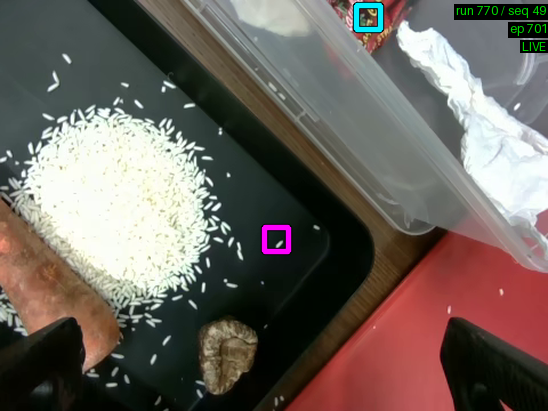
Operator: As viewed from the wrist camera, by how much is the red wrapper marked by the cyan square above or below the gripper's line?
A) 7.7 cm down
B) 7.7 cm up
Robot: B
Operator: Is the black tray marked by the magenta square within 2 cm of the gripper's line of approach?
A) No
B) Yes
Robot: A
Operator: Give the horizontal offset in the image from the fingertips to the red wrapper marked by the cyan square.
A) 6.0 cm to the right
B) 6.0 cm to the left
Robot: A
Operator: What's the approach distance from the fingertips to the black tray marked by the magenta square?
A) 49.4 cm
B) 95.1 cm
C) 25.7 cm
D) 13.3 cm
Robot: D
